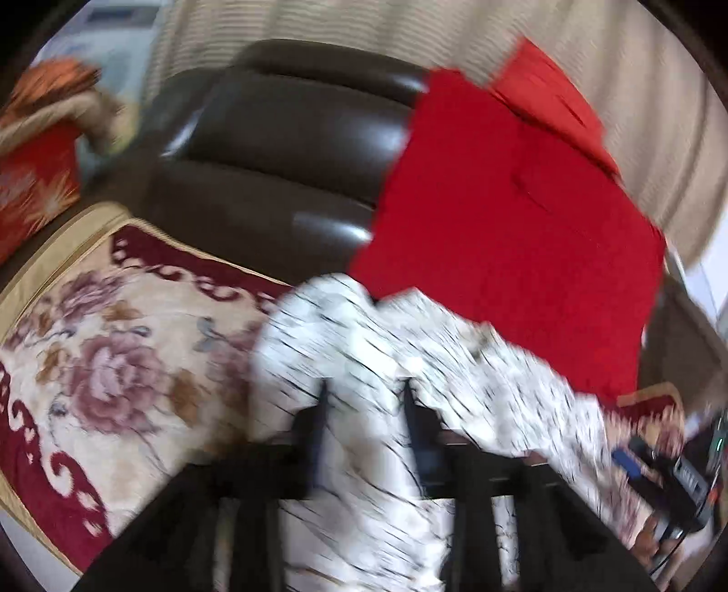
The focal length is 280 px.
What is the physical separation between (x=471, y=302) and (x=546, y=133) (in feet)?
1.459

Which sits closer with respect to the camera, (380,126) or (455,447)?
(455,447)

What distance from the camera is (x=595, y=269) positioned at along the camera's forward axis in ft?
1.516

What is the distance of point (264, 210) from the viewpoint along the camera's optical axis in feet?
1.382

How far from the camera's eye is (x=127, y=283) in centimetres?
27.6

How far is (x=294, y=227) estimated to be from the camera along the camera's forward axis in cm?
42.6

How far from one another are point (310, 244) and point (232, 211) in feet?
0.507

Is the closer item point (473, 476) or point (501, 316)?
point (473, 476)

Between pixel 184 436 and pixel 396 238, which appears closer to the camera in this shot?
pixel 184 436

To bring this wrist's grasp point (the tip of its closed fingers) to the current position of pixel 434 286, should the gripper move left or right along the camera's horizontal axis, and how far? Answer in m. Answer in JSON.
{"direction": "right", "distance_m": 0.116}

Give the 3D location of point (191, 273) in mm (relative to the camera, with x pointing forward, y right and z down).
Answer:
(335, -243, -54)

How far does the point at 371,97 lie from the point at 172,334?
20.37 inches

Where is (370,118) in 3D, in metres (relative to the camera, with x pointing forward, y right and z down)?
(0.422, 0.011, -0.353)

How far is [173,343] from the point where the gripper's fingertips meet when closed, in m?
0.234

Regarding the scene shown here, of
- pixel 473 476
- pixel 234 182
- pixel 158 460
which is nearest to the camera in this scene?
pixel 473 476

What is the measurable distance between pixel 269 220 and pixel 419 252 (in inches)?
9.95

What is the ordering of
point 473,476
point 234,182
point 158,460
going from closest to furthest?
point 473,476 < point 158,460 < point 234,182

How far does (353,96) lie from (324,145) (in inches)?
4.98

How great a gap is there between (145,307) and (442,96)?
61.1cm

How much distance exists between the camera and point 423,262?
0.442 meters

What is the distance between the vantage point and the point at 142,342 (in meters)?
0.228

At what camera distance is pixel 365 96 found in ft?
1.372

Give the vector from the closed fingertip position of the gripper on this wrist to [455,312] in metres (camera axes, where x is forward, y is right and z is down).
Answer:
(0.320, 0.154, -0.033)

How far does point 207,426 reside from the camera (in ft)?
0.653

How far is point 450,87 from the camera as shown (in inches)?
16.05

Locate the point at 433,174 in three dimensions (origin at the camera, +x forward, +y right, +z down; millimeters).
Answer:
(430, 120, -237)

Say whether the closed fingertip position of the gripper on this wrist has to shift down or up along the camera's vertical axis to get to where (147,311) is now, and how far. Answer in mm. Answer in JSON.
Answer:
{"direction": "up", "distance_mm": 35}
